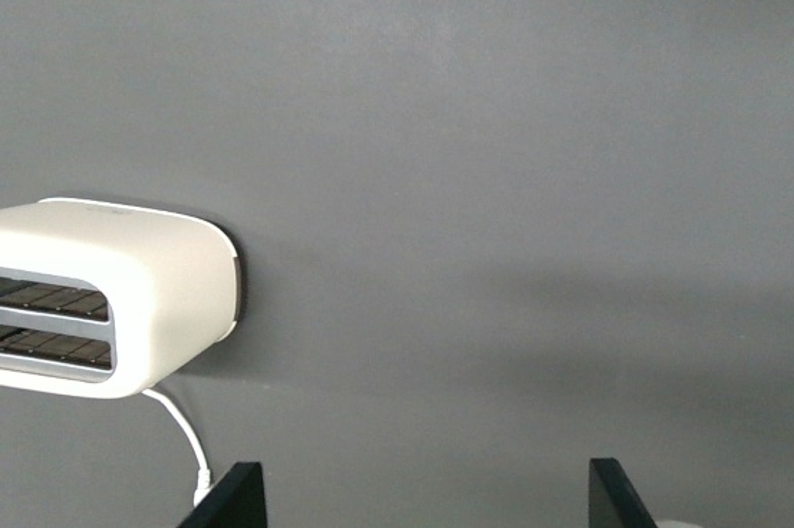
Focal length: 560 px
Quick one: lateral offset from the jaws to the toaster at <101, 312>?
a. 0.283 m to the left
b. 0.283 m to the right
a
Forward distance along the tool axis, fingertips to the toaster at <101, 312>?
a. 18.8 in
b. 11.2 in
b
